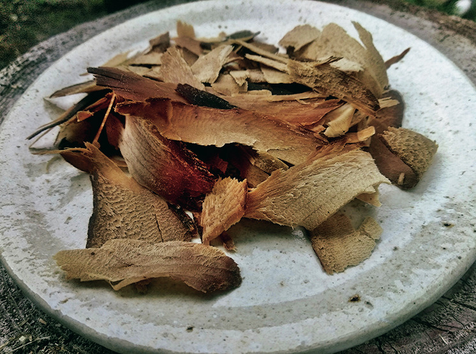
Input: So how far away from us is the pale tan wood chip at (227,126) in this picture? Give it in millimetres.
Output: 250 mm
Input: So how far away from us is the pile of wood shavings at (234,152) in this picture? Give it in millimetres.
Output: 259 mm
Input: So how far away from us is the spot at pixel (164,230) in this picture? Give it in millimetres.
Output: 240 mm
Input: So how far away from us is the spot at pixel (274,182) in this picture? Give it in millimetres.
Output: 239 mm
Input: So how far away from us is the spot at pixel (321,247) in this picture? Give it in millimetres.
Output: 236 mm
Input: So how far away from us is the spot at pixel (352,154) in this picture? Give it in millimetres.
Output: 245 mm
